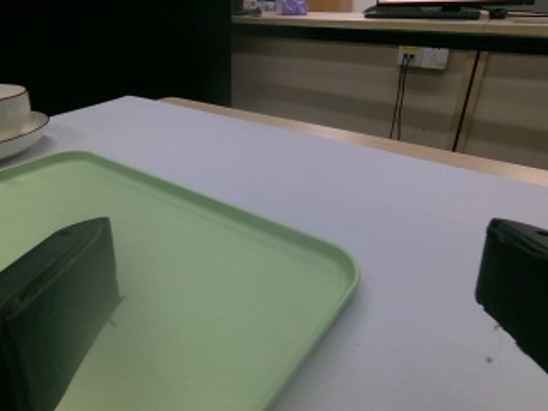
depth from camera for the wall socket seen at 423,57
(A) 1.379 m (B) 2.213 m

A

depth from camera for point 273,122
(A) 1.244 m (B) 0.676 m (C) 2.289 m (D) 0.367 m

B

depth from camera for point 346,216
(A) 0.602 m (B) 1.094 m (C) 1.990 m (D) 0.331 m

D

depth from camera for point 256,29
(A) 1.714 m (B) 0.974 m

A

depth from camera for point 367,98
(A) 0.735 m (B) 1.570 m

B

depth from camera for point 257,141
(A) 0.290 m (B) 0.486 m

B

